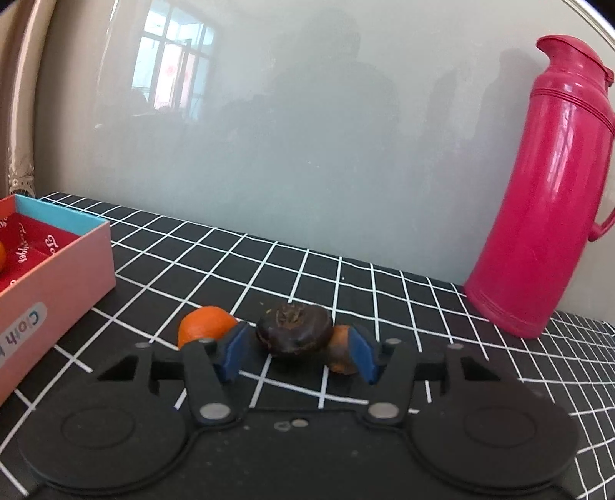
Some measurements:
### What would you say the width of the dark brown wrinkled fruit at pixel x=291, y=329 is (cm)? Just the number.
4.9

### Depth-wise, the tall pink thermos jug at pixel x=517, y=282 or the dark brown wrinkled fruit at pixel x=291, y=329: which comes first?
dark brown wrinkled fruit

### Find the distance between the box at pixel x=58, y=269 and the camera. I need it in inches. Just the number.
5.0

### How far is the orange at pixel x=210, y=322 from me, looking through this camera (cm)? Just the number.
14.9

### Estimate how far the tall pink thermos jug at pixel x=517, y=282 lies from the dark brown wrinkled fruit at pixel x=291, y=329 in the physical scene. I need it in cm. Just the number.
25.8

